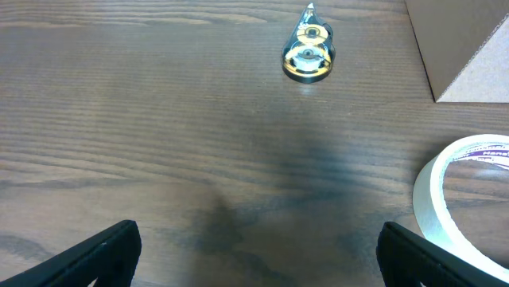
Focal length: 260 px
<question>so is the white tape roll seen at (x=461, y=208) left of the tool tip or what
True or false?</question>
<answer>false</answer>
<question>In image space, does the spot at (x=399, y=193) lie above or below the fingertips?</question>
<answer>In the picture, the spot at (x=399, y=193) is above the fingertips.</answer>
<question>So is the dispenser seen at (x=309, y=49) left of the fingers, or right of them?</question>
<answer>Going by the photo, right.</answer>
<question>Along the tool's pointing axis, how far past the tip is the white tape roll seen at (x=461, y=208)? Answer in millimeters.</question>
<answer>61 mm ahead.</answer>
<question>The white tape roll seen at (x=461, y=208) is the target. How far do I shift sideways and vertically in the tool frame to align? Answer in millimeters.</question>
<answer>Move the gripper 134 mm to the right and 39 mm down.</answer>
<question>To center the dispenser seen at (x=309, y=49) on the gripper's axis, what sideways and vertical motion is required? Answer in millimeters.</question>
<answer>The alignment correction needed for the dispenser seen at (x=309, y=49) in gripper coordinates is 47 mm to the right and 47 mm up.</answer>
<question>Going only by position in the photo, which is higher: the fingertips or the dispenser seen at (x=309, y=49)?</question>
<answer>In the photo, the dispenser seen at (x=309, y=49) appears higher than the fingertips.</answer>
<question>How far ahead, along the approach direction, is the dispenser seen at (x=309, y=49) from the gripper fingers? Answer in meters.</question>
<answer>0.17 m or so.</answer>
